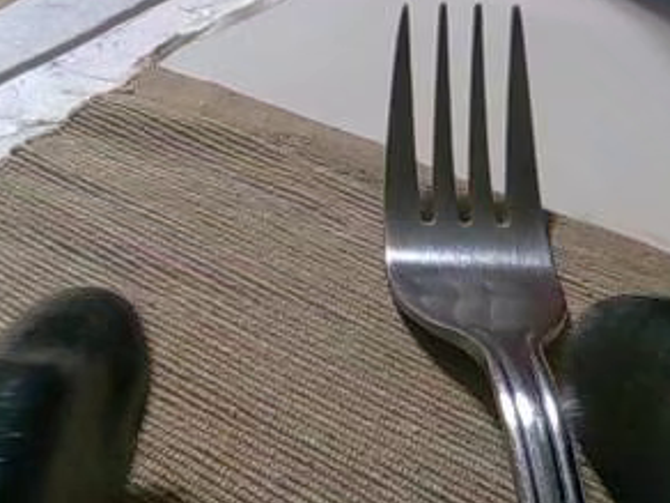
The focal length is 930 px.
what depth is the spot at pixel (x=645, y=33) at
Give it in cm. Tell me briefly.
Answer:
Maybe 22.0 centimeters.
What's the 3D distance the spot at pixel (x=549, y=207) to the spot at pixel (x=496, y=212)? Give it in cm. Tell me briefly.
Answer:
My estimate is 1.1 centimeters.
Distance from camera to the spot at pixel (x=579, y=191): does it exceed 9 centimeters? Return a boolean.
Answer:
True
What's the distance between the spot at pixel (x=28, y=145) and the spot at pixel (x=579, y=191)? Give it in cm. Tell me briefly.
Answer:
approx 9.9 centimeters
